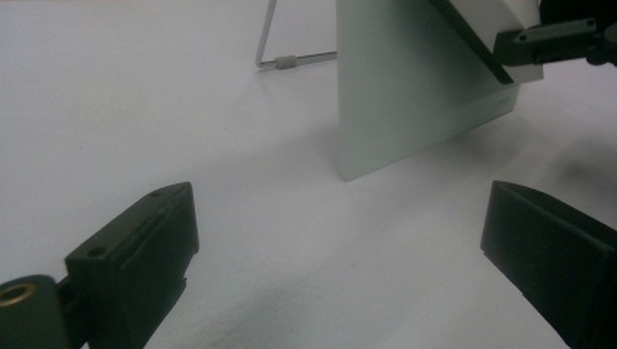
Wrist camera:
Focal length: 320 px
Can you see whether pixel [165, 182] or pixel [95, 229] is farther from the camera? Answer in a sentence.
Answer:
Between pixel [165, 182] and pixel [95, 229], the greater distance from the camera belongs to pixel [165, 182].
By how much does the camera's distance to pixel [35, 176] exceed its distance to pixel [549, 272]? [mm] A rough figure will do. Answer in a sentence.
Answer:
Pixel [35, 176] is more remote from the camera than pixel [549, 272] by 95 millimetres.
Find the distance between pixel [367, 53] and the camera. [mm] A rough figure will do. Answer in a sentence.
Answer:
The distance from the camera to pixel [367, 53] is 171 millimetres.
how far away is pixel [568, 83] from pixel [165, 182]
[mm] A rough figure will do. Answer in a sentence.
Answer:
Taking depth into account, pixel [165, 182] and pixel [568, 83] are 467 millimetres apart.
